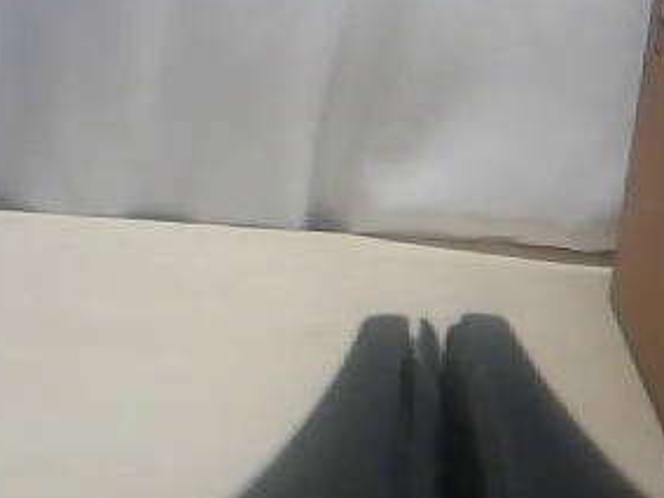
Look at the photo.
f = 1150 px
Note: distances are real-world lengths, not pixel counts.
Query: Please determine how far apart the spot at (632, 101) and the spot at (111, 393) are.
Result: 33.4 centimetres
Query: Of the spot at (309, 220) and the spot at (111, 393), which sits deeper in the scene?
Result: The spot at (309, 220)
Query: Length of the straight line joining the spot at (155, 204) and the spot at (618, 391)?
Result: 29.9 centimetres
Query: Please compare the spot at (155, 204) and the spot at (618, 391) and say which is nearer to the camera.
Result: The spot at (618, 391)
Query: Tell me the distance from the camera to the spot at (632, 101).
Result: 65.8 centimetres
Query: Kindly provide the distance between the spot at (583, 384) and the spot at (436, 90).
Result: 19.8 centimetres
